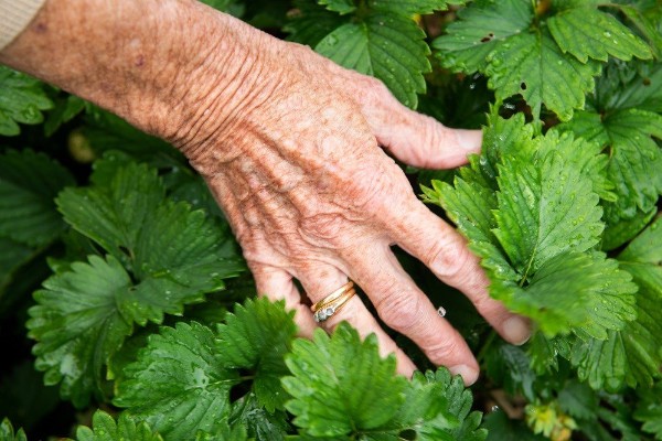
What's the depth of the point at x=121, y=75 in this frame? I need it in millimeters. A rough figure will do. 423
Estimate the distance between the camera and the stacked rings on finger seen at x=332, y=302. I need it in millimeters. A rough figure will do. 445
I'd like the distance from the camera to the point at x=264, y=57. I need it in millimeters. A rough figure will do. 442
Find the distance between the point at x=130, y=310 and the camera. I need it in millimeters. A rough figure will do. 463
